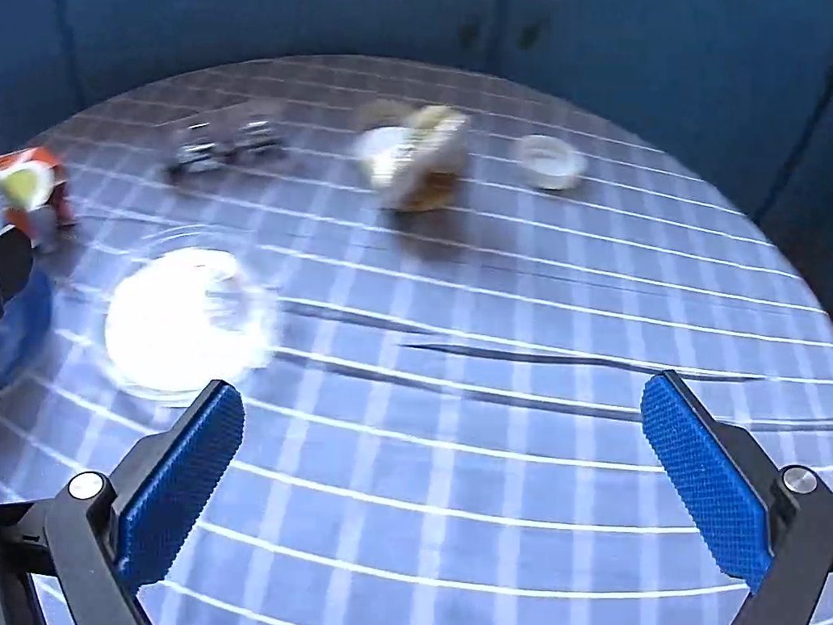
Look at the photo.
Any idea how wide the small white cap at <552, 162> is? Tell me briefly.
Best guess: 4.3cm.
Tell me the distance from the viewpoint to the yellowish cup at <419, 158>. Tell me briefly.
Depth: 22.3cm.
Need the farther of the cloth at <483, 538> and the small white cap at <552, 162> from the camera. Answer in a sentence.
The small white cap is the farther one.
